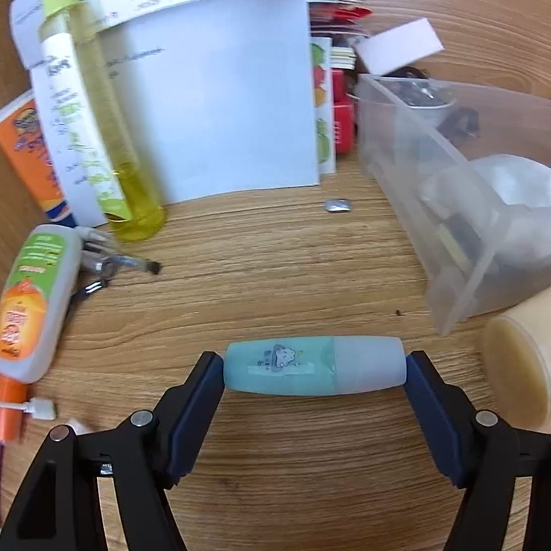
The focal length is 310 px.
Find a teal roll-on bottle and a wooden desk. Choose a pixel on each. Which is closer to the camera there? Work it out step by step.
Teal roll-on bottle: pixel (313, 365), depth ≈ 10.3 cm
Wooden desk: pixel (289, 274), depth ≈ 17.2 cm
Depths: 10.3 < 17.2
Closer to the camera: teal roll-on bottle
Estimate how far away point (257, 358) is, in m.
0.108
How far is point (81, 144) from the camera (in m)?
0.134
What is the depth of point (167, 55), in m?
0.141
